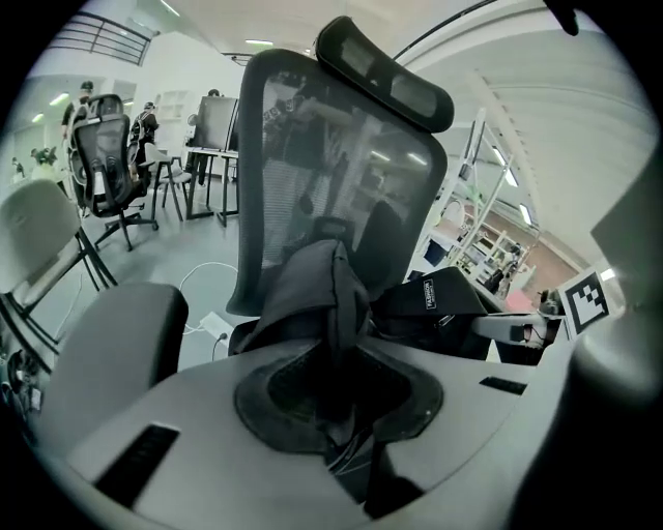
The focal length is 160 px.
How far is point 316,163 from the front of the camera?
0.245 metres

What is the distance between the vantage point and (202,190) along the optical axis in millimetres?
1934

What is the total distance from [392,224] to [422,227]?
120 millimetres

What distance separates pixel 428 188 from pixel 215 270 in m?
1.297

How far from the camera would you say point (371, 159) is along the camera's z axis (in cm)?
27.9

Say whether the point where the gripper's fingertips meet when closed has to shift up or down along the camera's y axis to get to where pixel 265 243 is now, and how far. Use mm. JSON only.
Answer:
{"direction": "up", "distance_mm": 88}

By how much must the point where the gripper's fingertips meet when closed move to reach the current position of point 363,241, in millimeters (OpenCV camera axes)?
(62, -102, 242)

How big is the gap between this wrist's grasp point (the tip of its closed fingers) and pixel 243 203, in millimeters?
240

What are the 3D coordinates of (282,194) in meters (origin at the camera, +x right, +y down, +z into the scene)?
(-0.085, -0.117, 0.245)

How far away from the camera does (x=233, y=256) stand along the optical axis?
1.185 meters

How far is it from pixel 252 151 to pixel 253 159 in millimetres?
13

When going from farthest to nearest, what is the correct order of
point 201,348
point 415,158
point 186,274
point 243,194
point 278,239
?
point 186,274
point 201,348
point 415,158
point 278,239
point 243,194

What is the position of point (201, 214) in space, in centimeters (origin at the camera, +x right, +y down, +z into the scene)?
(-149.8, -55.2, 144.1)

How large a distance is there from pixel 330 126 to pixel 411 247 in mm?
362

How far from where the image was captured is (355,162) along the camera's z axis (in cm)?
27.0

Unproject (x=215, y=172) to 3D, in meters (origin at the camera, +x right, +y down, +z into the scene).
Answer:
(-2.395, -1.866, 2.511)

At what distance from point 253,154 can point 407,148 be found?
329mm

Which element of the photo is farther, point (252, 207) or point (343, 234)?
point (343, 234)

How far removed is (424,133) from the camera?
29.5 cm

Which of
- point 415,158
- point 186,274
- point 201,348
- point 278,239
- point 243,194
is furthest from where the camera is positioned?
point 186,274

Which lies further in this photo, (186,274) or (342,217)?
(186,274)

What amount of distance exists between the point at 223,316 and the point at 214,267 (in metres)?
0.445

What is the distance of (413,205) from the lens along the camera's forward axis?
368 mm

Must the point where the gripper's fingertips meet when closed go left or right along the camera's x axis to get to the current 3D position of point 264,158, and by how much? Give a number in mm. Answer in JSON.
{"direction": "left", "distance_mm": 115}

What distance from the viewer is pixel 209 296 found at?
0.811 metres

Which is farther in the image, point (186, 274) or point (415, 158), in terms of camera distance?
point (186, 274)

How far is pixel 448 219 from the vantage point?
68.29 inches
